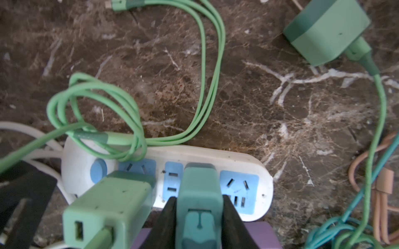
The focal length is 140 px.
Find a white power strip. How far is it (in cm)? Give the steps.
Position in the image: (237, 159)
Edge pixels: (62, 160), (273, 191)
Apparent span = sqrt((273 - 62)^2 + (191 - 160)^2) = 213 px
Actual span: about 18.8 cm
Depth = focal length * actual span / apparent span = 140 * 18.8 / 213 = 12.4 cm
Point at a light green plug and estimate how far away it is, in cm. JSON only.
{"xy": [112, 200], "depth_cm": 8.7}
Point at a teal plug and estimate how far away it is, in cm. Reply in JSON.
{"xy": [199, 187], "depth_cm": 8.0}
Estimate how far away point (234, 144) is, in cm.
14.7
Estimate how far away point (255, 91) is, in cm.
14.2
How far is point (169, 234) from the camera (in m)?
0.07
